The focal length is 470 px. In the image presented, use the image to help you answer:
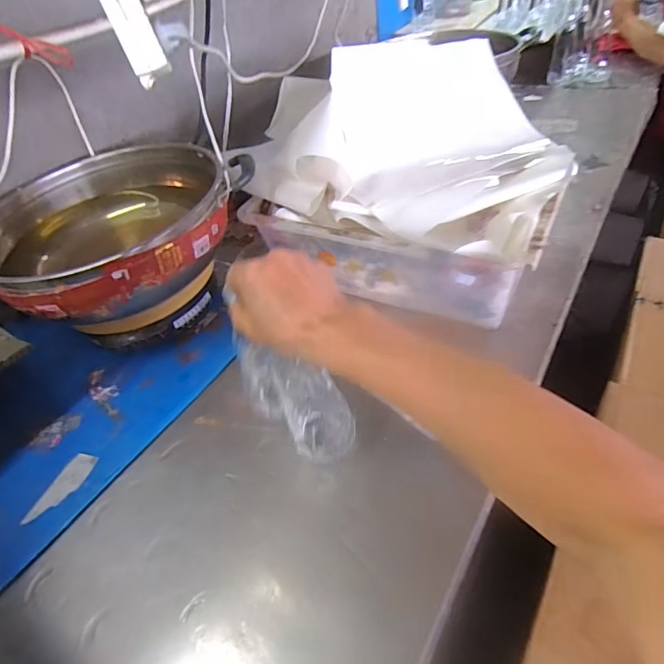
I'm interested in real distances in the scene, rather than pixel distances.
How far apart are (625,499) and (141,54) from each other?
1.785 feet

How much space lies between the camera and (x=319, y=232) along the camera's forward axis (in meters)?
0.62

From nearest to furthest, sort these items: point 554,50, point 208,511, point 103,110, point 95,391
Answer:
point 208,511
point 95,391
point 103,110
point 554,50

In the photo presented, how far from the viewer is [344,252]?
0.66 m

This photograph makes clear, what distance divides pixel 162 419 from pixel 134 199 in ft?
1.16

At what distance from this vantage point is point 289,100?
33.94 inches

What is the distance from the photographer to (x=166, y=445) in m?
0.56

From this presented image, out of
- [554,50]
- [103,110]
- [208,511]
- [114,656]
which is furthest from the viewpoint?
[554,50]

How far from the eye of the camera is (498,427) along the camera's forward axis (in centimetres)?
26.2

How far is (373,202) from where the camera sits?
2.089ft

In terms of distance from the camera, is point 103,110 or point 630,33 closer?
point 103,110

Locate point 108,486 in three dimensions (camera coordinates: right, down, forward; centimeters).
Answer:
(-24.5, 16.6, 53.4)

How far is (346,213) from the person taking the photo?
2.066 feet

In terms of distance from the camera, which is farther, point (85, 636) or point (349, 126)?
point (349, 126)

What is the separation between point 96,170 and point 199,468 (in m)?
0.48

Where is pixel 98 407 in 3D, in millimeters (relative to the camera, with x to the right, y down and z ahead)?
(-304, 95, 624)

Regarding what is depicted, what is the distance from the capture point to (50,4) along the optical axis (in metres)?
0.64

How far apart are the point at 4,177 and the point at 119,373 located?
0.34 metres

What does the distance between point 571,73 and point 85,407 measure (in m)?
1.47

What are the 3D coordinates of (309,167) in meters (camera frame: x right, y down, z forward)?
(-0.035, -0.264, 0.722)

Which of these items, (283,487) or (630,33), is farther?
(630,33)

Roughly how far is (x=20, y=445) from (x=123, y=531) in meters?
0.23

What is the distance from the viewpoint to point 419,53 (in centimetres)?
68.1
